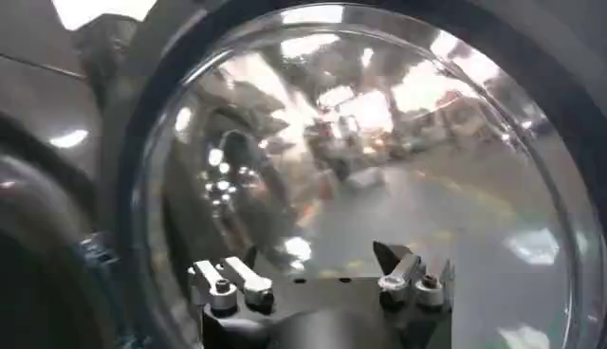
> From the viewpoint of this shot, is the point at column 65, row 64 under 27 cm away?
no
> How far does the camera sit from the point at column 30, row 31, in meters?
roughly 0.383 m
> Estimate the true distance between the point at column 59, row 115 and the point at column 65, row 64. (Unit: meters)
roughly 0.087 m
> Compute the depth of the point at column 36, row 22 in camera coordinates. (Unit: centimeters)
roughly 39.6 cm
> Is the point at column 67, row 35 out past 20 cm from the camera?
yes
